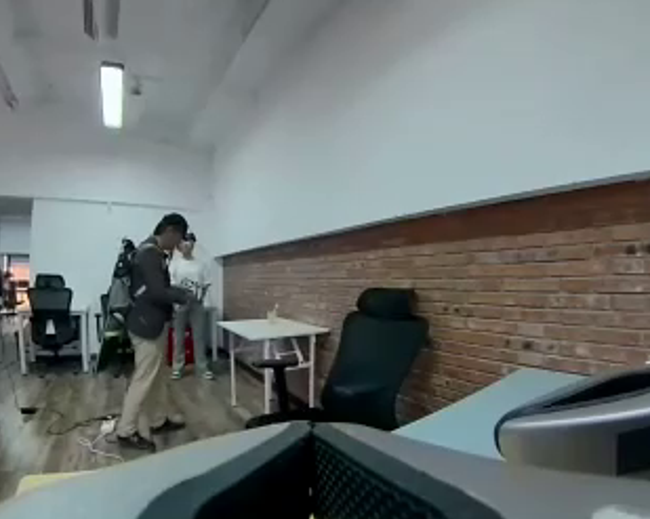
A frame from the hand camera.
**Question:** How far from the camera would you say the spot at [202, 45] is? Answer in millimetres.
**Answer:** Looks like 2618 millimetres.

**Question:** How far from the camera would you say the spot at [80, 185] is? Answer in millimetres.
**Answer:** Looks like 3611 millimetres.

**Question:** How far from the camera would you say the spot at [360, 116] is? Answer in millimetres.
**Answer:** Looks like 1887 millimetres.

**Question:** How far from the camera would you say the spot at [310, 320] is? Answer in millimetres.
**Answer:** Looks like 2536 millimetres.

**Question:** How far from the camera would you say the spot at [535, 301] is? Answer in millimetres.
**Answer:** Looks like 1158 millimetres.

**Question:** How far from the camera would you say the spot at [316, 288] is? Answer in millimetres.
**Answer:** Looks like 2472 millimetres.

